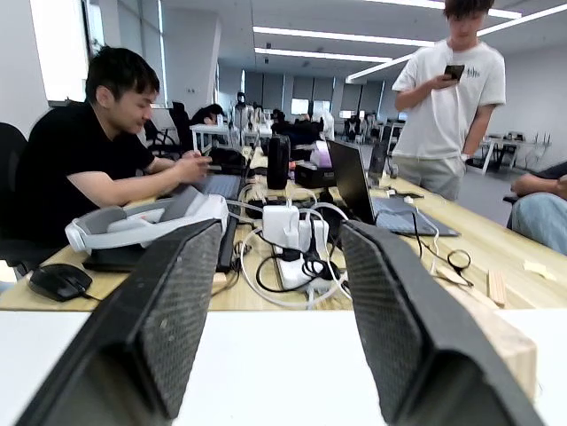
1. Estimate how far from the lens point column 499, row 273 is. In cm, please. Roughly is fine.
I'd estimate 58 centimetres.
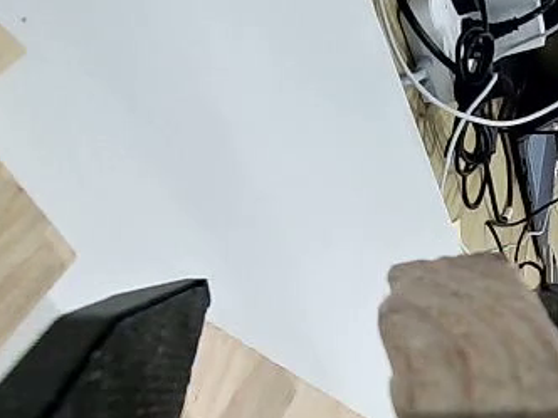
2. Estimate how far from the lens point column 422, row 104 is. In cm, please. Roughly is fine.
I'd estimate 45 centimetres.
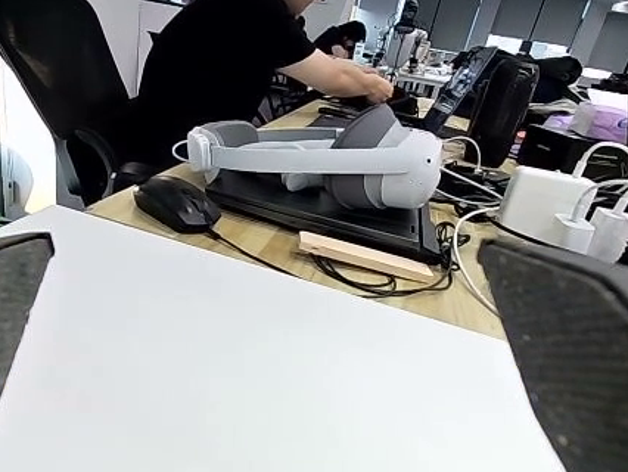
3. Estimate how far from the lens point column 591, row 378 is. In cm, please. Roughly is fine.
I'd estimate 7 centimetres.
